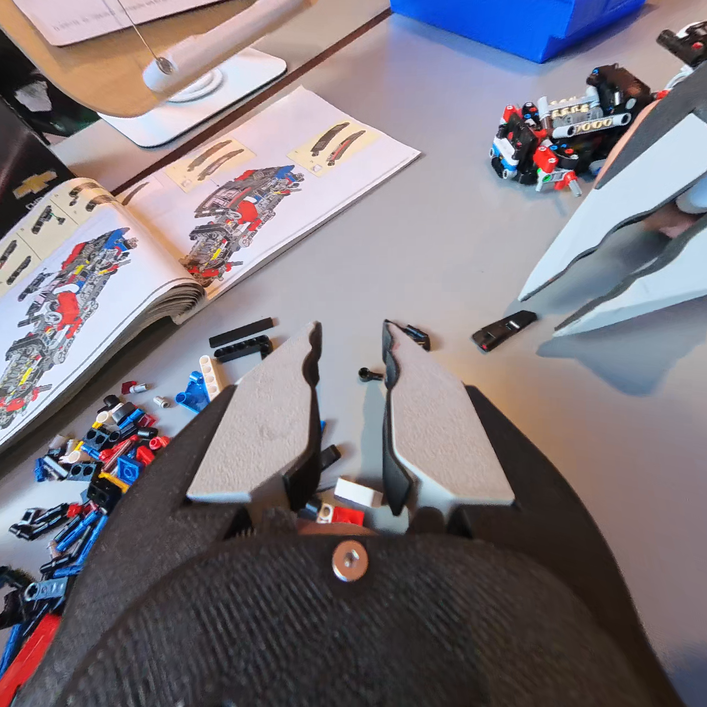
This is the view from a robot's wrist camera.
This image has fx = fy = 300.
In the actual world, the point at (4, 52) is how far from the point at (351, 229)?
191.1 centimeters
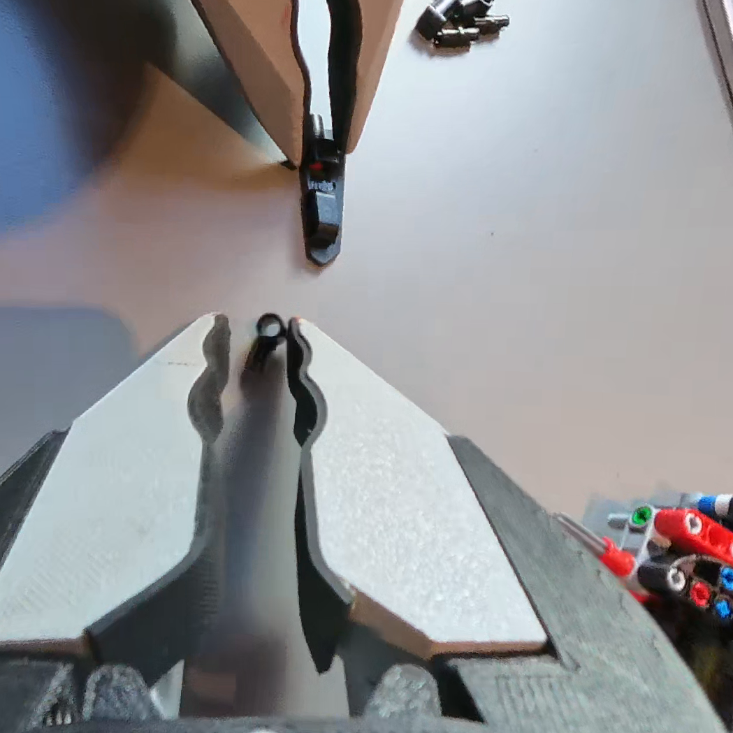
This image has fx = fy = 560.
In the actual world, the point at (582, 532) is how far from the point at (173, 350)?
11.5 centimeters
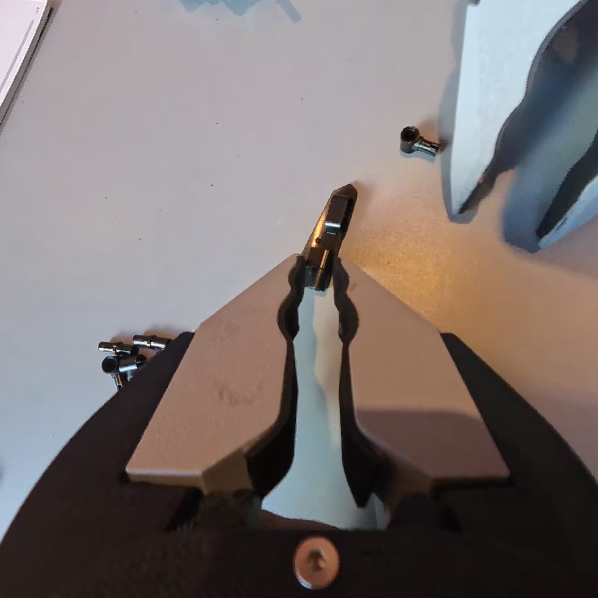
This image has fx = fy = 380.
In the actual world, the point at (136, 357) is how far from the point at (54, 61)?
16.9 centimeters
